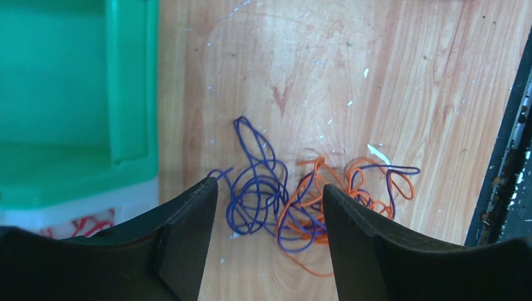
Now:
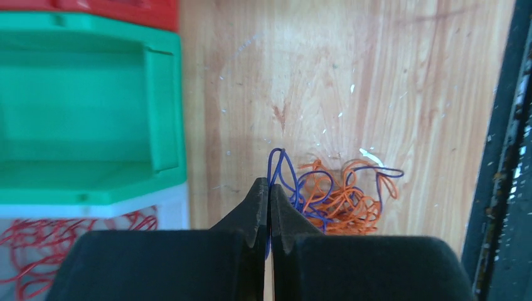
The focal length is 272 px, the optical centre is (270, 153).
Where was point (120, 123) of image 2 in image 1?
[65, 94]
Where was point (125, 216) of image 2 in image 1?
[70, 222]
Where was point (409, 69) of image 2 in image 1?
[429, 55]
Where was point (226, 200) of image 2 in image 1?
hidden
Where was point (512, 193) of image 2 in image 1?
[512, 199]
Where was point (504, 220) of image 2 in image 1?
[502, 227]
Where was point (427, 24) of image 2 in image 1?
[454, 4]
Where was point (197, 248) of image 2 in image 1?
on the gripper
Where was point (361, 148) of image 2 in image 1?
[368, 144]
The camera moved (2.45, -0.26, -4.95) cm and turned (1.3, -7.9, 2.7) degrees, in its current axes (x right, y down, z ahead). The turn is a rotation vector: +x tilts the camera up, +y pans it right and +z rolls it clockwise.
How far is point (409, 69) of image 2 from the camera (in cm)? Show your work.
In image 1: (429, 55)
Lens distortion: small
With the camera's turn undone = (429, 55) rotated by (-1.3, 7.9, -2.7) degrees = (477, 44)
Parallax in x = 477 - 409 = 68 px
Pixels from centre = 477 - 270 = 207 px
Depth = (focal length · move right - pixels from centre · move ahead) / parallax = (272 · 2.45 - 207 · (-4.95)) / 68 = (666.4 - (-1024.65)) / 68 = 1691.05 / 68 = 24.9 cm
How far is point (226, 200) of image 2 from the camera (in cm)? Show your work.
In image 1: hidden, so can't triangulate
Depth by eye ≈ 27.0 cm
